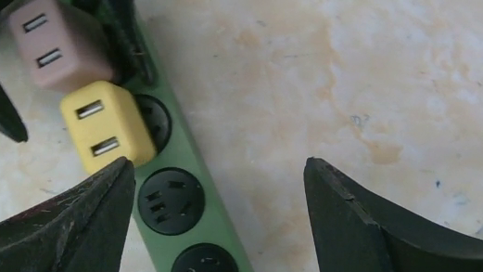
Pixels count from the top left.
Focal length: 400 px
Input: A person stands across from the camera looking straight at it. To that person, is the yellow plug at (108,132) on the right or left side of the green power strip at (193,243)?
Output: right
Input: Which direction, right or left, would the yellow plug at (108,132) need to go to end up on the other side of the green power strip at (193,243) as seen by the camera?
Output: right
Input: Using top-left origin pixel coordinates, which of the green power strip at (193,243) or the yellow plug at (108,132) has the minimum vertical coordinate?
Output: the yellow plug
